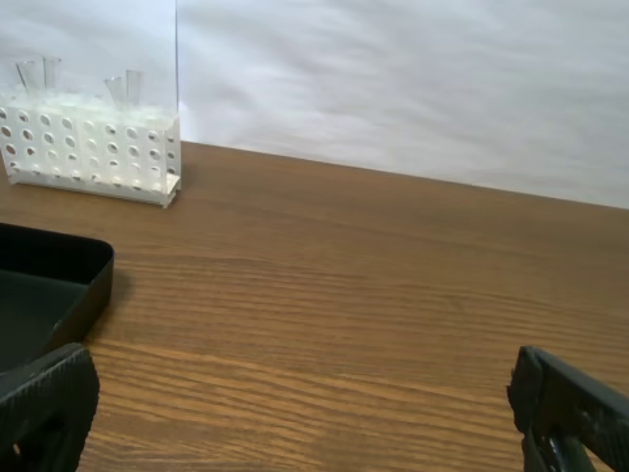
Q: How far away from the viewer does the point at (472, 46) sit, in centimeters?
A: 53.5 cm.
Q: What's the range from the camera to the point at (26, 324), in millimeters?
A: 301 mm.
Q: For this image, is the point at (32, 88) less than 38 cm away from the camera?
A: No.
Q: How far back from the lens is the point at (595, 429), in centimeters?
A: 7.1 cm.
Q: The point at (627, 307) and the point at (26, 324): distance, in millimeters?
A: 540 mm.
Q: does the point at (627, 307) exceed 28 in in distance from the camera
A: No.
